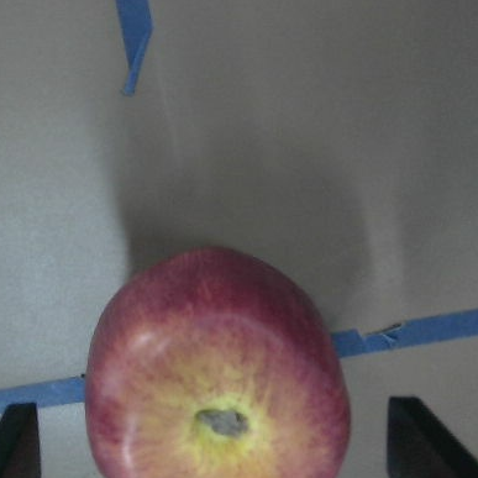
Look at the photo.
From the hand camera's perspective, the red apple is offset from the gripper centerline by 14 millimetres up.
